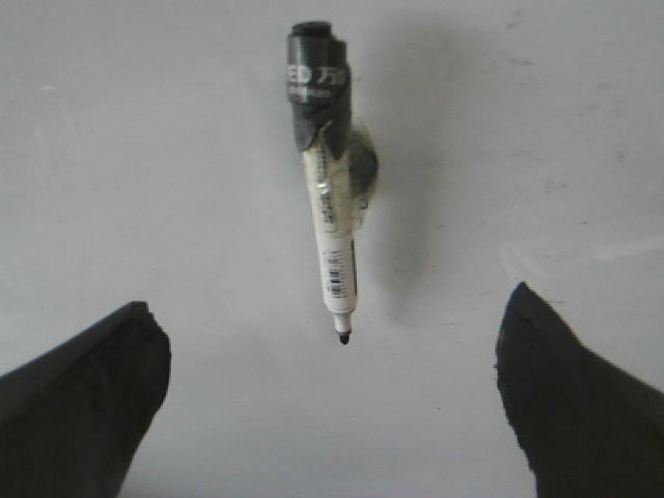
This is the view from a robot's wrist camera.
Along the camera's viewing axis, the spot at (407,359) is 25 centimeters out.
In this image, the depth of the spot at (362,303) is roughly 24 centimeters.
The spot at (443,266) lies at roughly 22 centimeters from the camera.
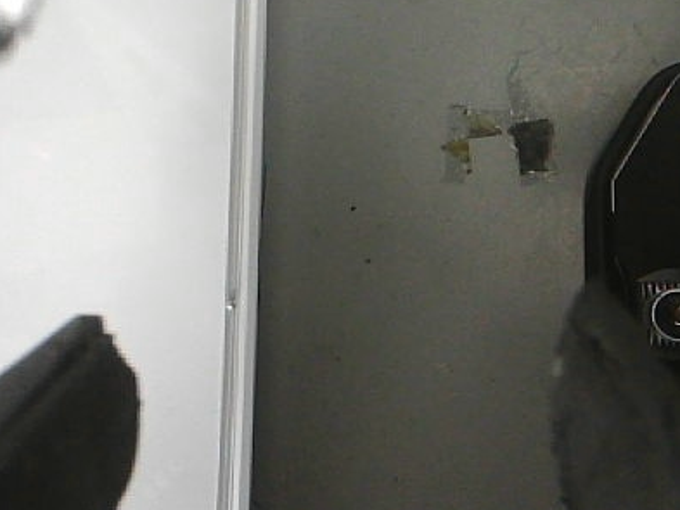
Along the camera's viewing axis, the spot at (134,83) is 34 centimeters out.
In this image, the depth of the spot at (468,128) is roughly 104 centimeters.
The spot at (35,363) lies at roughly 10 centimeters from the camera.
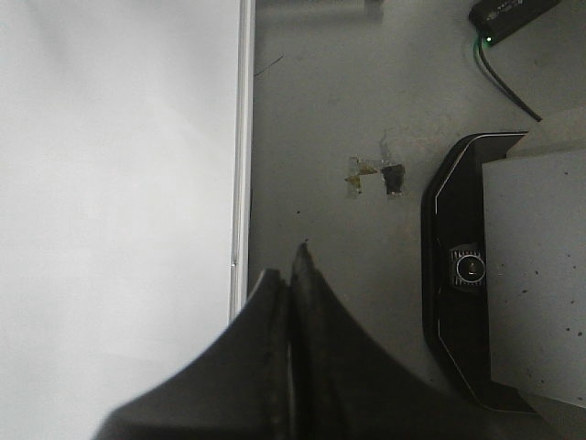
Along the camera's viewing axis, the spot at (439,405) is 6 centimeters out.
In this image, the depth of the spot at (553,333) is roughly 62 centimeters.
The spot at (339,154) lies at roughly 107 centimeters from the camera.
